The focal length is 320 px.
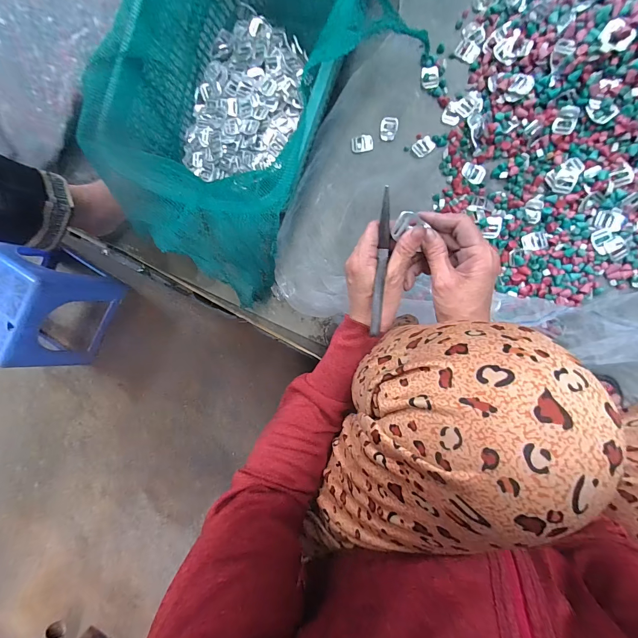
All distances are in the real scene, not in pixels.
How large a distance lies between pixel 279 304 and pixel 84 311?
24.00 inches

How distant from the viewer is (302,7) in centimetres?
57.3

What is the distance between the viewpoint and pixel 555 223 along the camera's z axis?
1.739 ft

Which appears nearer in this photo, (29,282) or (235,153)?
(235,153)

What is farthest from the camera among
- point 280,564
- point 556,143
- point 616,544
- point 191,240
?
point 556,143

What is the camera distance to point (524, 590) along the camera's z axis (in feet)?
0.653

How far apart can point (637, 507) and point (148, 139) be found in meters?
0.804

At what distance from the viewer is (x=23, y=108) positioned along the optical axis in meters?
0.607

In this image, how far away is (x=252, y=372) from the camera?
0.786 metres

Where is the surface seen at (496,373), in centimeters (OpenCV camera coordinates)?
(8.2, 2.5, 14.7)

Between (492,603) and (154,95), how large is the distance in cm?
77.6

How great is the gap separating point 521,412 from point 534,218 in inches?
20.83

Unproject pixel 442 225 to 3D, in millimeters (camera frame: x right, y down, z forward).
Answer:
(112, -85, 288)

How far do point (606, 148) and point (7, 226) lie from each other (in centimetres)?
92.1

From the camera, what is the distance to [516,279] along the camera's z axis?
53.1cm

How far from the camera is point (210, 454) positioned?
2.660 feet

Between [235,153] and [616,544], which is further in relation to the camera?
[235,153]

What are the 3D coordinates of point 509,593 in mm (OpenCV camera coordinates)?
(118, 170, 197)

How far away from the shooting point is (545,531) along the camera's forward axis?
0.442 feet

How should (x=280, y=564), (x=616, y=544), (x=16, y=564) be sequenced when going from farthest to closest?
1. (x=16, y=564)
2. (x=616, y=544)
3. (x=280, y=564)

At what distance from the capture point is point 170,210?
46.4 centimetres

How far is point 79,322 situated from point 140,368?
221 mm

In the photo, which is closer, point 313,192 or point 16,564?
point 313,192
